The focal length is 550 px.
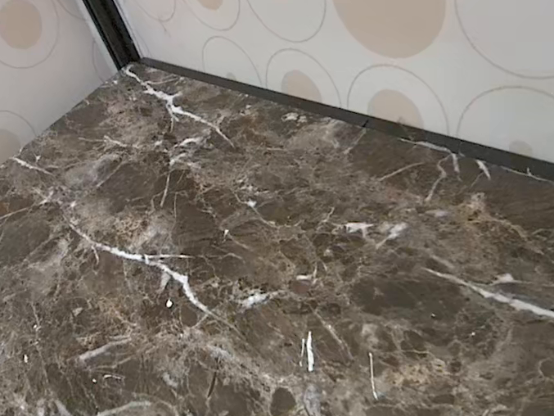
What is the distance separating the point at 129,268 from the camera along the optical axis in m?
0.452

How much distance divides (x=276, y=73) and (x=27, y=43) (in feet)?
1.126

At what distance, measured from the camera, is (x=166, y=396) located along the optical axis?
359 mm

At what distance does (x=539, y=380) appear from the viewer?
1.008ft

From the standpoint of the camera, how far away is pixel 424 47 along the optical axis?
44.9cm

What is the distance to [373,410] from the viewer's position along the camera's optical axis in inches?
12.55

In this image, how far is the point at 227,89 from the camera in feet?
1.971

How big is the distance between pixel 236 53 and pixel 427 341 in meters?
0.390

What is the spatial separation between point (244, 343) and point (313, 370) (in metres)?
0.052

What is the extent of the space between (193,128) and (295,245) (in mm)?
206

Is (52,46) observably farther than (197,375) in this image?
Yes

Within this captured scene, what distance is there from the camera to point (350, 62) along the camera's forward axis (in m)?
0.509

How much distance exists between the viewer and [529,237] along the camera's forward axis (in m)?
0.368

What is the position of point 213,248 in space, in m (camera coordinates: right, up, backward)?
(-0.053, -0.029, -0.438)

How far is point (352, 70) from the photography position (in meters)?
0.517

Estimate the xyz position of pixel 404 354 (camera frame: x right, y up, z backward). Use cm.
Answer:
(7.3, -7.9, -33.6)

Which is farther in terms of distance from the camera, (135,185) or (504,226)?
(135,185)

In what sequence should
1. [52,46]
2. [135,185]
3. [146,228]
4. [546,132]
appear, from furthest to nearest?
[52,46]
[135,185]
[146,228]
[546,132]

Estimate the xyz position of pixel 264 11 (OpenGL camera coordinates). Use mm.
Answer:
(-15, 185, -543)

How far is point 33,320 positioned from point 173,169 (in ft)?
0.591

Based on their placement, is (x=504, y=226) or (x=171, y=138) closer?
(x=504, y=226)

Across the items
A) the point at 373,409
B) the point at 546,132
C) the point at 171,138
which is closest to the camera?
the point at 373,409

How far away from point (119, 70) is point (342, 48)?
1.127 feet
